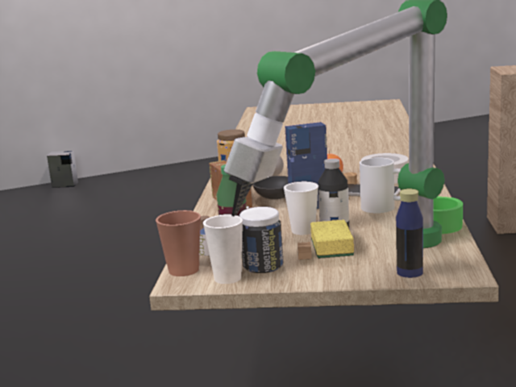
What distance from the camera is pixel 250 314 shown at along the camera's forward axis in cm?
264.3

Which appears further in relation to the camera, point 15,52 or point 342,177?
point 15,52

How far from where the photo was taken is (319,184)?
1529 mm

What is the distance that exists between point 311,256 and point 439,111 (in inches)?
164.08

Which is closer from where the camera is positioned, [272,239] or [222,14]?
[272,239]

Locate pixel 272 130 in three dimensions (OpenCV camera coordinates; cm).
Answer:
(2.2, -9.3, 110.7)

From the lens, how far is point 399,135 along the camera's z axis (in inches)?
90.46

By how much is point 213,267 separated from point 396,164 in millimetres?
671

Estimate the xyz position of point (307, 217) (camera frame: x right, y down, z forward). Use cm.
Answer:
(10.0, 4.8, 152.0)

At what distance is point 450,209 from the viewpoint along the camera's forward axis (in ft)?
4.85

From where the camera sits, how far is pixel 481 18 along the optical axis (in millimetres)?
5271

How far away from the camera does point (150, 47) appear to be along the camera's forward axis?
4.52 meters

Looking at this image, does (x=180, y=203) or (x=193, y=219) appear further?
(x=180, y=203)

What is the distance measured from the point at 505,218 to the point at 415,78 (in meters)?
2.01

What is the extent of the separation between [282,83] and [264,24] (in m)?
3.76

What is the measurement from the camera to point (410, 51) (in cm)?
134.2

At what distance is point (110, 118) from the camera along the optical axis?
178.82 inches

